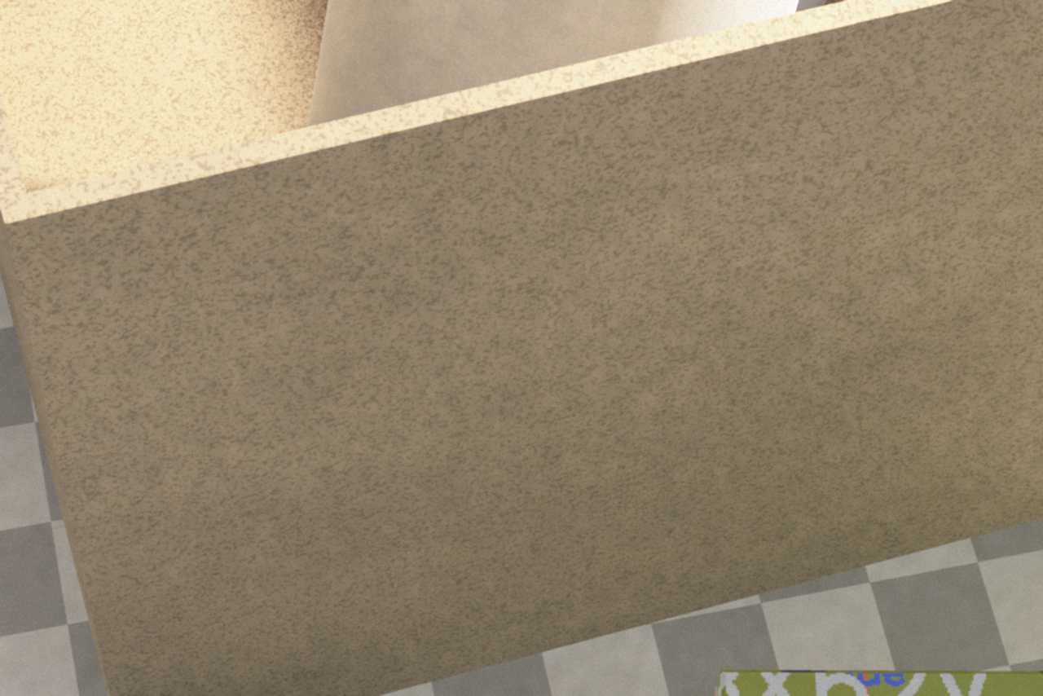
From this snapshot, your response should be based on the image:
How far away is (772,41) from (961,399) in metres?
0.156

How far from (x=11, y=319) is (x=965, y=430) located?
21.0cm

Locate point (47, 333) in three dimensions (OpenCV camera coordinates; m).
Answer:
(-0.070, -0.002, 0.458)

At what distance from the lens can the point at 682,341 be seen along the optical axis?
525 mm

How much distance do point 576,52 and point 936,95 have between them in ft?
0.320

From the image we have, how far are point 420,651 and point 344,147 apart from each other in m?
0.201

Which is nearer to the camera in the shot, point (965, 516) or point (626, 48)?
point (626, 48)

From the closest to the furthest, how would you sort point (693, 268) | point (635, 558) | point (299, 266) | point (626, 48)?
point (299, 266), point (693, 268), point (626, 48), point (635, 558)

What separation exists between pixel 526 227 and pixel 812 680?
111 mm

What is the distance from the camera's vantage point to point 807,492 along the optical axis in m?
0.602

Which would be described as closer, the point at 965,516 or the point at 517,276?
the point at 517,276

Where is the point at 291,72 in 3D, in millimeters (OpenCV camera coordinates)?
(-52, -62, 696)

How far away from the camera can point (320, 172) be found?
44.0cm

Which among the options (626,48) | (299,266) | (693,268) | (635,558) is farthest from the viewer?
(635,558)

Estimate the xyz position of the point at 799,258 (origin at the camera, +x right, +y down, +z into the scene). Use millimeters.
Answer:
(46, -15, 510)

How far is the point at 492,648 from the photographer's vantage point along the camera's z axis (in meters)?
0.626

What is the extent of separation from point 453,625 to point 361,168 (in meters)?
0.185

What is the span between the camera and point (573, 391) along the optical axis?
1.738ft

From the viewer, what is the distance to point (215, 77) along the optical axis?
0.694 metres

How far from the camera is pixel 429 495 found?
0.550 m

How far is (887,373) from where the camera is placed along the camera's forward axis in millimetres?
563

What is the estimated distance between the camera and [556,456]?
55.2 cm

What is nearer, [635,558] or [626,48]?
[626,48]
